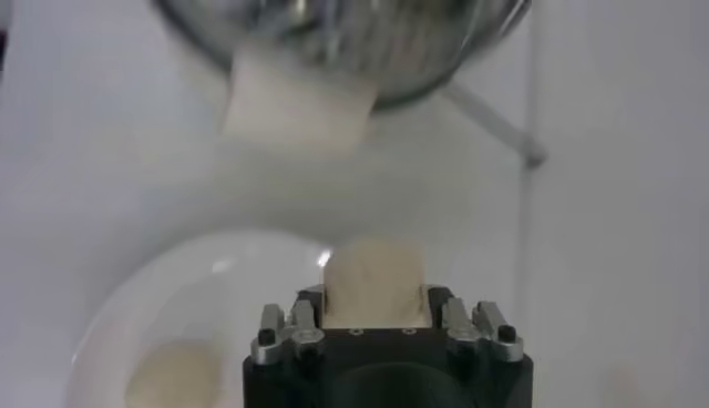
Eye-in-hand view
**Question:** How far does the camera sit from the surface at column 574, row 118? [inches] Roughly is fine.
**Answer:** From where the picture was taken, the surface at column 574, row 118 is about 22 in away.

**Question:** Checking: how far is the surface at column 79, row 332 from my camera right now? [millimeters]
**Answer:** The camera is separated from the surface at column 79, row 332 by 348 mm.

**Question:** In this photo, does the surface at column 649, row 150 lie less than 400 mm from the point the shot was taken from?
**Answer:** no

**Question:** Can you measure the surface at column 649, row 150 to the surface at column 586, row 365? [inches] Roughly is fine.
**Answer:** distance from the surface at column 649, row 150 to the surface at column 586, row 365 is roughly 14 in

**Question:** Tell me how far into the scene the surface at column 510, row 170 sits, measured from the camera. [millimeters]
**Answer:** Looking through the camera, the surface at column 510, row 170 is about 521 mm away.

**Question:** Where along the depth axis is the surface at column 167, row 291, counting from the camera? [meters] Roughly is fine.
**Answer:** The surface at column 167, row 291 appears at a camera distance of 0.37 m.

